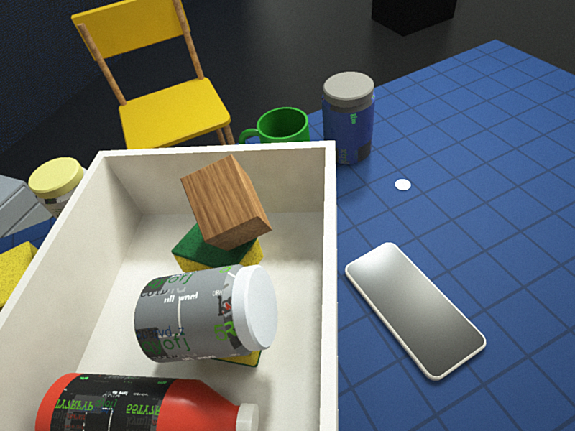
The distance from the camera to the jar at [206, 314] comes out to 0.29 m.
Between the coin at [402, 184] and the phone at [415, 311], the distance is 0.20 m.
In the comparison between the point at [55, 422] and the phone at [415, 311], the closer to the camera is the point at [55, 422].
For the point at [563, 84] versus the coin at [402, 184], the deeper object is the point at [563, 84].
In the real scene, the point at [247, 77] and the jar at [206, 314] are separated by 2.55 m, point to point.
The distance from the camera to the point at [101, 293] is 0.45 m.
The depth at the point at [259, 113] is 2.29 m.
